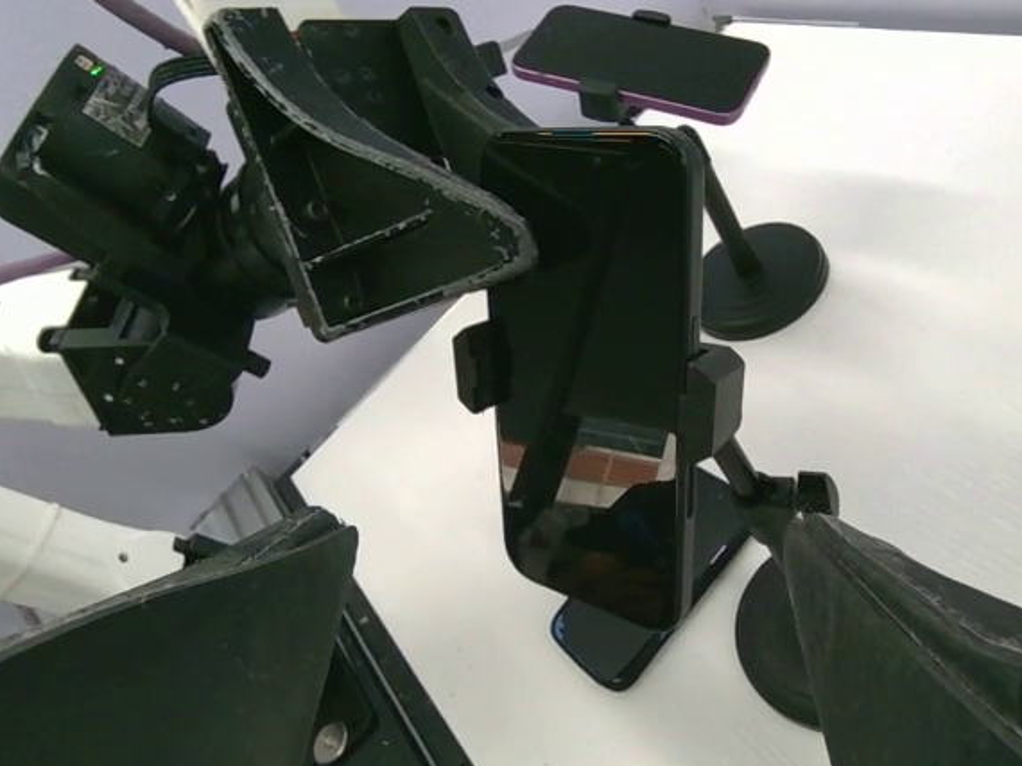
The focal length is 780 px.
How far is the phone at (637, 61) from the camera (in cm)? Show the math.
True size: about 14.7 cm
Endpoints: (528, 37), (755, 87)
Apparent size = sqrt((755 - 528)^2 + (87 - 37)^2) = 232 px
Distance from the camera = focal length * true size / apparent size = 780 * 14.7 / 232 = 49.4 cm
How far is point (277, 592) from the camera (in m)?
0.111
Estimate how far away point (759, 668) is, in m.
0.435
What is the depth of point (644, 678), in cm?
47.5
